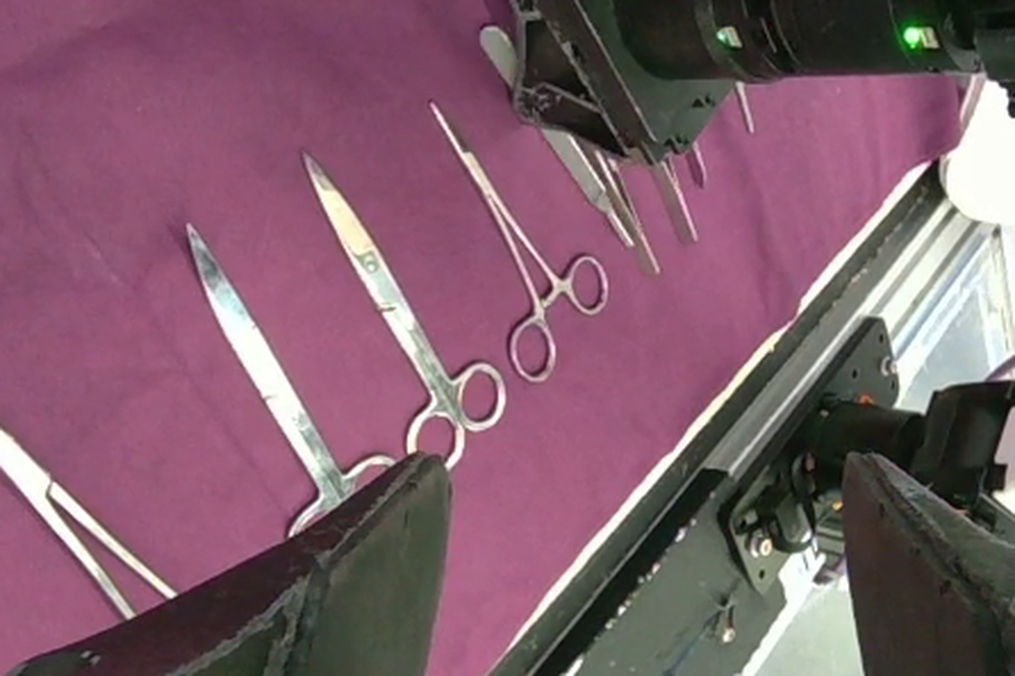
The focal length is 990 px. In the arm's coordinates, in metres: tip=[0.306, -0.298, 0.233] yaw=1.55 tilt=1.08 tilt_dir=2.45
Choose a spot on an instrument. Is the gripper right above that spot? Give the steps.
Instrument: at (563, 281)
Going straight down, the gripper lands at: (91, 350)
Error right in the picture ≈ 0.196 m
Error up in the picture ≈ 0.014 m
Picture right, in the arm's axes = (cos(yaw), sin(yaw)) = (cos(1.55), sin(1.55)) = (0.021, 1.000)
Picture up, in the arm's axes = (-sin(yaw), cos(yaw)) = (-1.000, 0.021)
Move = error right × picture right + error up × picture up = 0.196 × (0.021, 1.000) + 0.014 × (-1.000, 0.021) = (-0.010, 0.196) m
Target = tip + move = (0.306, -0.298) + (-0.010, 0.196) = (0.296, -0.102) m
Length of the move = √((-0.010)² + 0.196²) = 0.196 m
Lined up (within 0.02 m)? 0.196 ≥ 0.02, so no
